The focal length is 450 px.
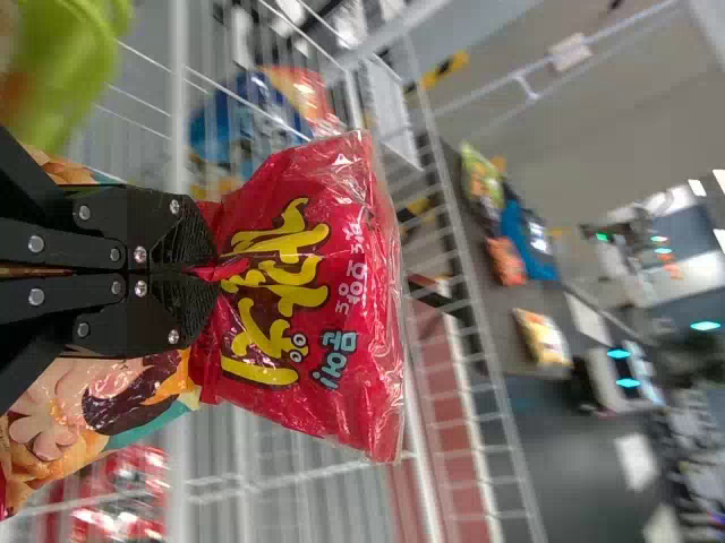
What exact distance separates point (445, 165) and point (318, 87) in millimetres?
920

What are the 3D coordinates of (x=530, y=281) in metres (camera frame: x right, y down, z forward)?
(0.588, 0.044, 1.608)

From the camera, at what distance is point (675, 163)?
1.847m

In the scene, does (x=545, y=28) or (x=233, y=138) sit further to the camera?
(x=545, y=28)

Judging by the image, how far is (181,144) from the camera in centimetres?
33.0

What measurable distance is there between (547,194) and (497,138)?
1.114ft

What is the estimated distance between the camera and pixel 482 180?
4.929ft

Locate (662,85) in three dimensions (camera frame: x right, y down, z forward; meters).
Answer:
(0.980, -0.614, 1.472)

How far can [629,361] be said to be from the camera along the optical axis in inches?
157.83

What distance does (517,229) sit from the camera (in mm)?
1541

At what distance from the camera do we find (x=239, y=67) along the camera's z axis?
1.989 m

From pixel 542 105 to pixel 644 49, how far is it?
1.193ft

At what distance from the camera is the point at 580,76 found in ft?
5.420

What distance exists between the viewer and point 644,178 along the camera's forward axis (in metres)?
1.915

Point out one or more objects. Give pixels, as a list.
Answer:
- red snack bag [312,300]

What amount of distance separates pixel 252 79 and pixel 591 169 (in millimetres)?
1668

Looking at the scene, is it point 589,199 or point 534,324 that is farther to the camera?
point 589,199

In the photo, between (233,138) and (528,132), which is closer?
(233,138)
